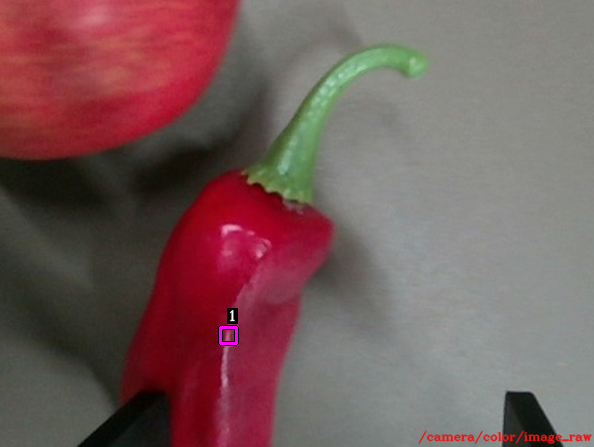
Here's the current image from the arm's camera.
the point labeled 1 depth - 13.0 centimeters.
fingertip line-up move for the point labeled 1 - Left by 2.2 centimeters and up by 3.6 centimeters.
